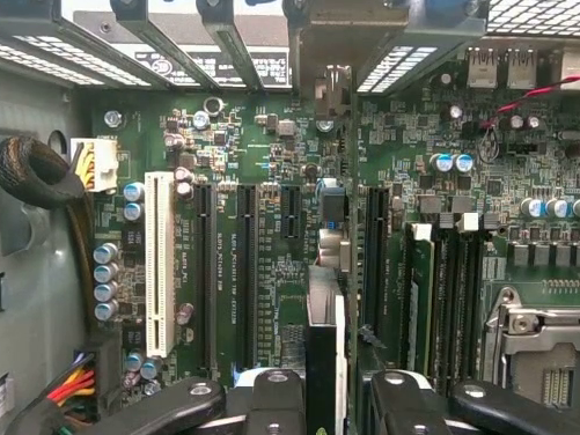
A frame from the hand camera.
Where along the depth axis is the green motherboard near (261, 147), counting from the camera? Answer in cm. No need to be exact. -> 22 cm
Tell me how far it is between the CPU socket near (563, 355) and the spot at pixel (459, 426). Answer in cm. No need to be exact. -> 17 cm
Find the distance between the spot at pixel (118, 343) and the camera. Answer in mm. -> 223 mm
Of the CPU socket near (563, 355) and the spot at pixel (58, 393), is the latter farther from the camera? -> no
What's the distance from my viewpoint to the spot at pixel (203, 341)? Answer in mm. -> 226 mm
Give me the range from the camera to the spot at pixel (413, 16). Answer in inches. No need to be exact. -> 4 in
